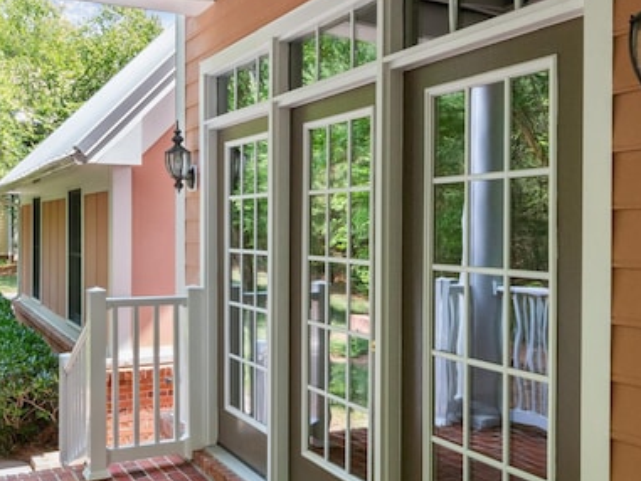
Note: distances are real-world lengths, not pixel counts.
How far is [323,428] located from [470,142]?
158 cm

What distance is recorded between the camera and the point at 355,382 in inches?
123

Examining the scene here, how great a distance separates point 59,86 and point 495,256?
25177 millimetres

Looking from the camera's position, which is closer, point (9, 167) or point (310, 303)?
point (310, 303)

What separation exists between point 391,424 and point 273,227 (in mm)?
1241

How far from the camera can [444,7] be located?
2629mm

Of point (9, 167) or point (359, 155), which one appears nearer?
point (359, 155)

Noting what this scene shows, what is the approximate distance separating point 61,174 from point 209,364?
18.6ft

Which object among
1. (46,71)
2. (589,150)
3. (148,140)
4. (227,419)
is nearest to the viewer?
(589,150)

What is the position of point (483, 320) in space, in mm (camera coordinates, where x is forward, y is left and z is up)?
(2445, -547, -272)

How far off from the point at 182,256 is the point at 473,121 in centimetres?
272

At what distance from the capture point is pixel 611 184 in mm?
1947

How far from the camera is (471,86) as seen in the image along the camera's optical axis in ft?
8.19

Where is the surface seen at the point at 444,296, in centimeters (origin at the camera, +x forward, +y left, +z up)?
(261, -45, -21)

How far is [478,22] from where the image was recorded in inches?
96.8

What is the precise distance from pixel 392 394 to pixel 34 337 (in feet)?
19.5

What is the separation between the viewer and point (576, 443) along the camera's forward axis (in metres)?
2.11

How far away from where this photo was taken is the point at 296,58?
11.8 ft

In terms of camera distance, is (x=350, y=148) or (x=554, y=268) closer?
(x=554, y=268)

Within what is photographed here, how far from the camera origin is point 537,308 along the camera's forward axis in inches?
88.9

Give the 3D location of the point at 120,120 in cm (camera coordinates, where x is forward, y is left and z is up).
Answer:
(654, 191, 115)

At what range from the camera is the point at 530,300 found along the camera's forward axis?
7.47 feet

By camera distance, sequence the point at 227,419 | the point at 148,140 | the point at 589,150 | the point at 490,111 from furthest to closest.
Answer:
the point at 148,140 → the point at 227,419 → the point at 490,111 → the point at 589,150
